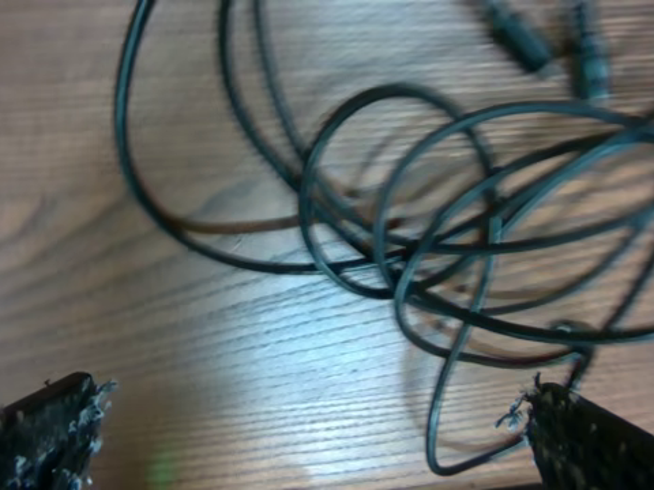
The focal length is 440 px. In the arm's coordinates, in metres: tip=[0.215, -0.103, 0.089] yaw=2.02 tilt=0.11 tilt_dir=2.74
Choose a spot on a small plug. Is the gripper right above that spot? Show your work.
Small plug: at (517, 36)
Spot straight below the gripper: (297, 236)
Gap right in the picture ≈ 0.080 m
Gap up in the picture ≈ 0.079 m
Picture right, in the arm's axes = (cos(yaw), sin(yaw)) = (cos(2.02), sin(2.02)) = (-0.434, 0.901)
Picture up, in the arm's axes = (-sin(yaw), cos(yaw)) = (-0.901, -0.434)
Move = gap right * picture right + gap up * picture up = 0.080 * (-0.434, 0.901) + 0.079 * (-0.901, -0.434) = (-0.106, 0.038) m
New position = tip + move = (0.215, -0.103) + (-0.106, 0.038) = (0.109, -0.065) m
Length of the move = sqrt((-0.106)^2 + 0.038^2) = 0.113 m
Lined up (within 0.02 m)? 0.113 >= 0.02, so no
